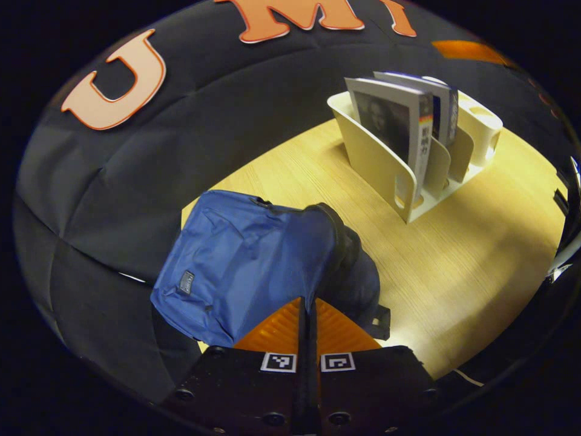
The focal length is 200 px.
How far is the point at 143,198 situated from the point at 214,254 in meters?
0.42

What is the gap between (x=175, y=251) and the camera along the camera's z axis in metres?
0.36

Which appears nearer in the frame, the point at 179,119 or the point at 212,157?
the point at 179,119

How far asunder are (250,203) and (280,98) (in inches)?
13.82

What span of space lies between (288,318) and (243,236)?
0.26m

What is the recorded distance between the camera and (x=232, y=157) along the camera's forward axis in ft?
1.84

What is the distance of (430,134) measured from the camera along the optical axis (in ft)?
0.64

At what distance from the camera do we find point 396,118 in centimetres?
21.1

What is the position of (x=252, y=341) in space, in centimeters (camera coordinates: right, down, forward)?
(-2.1, 7.1, 7.8)

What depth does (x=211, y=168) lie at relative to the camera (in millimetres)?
560

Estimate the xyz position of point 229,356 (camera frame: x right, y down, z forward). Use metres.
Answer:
(-0.028, 0.068, 0.060)

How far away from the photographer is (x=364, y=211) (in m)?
0.38

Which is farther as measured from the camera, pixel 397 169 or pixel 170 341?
pixel 170 341

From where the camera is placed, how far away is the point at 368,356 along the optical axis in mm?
58

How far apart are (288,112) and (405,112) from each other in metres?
0.39

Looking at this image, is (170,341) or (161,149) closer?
(161,149)

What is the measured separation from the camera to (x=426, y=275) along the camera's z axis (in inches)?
10.32
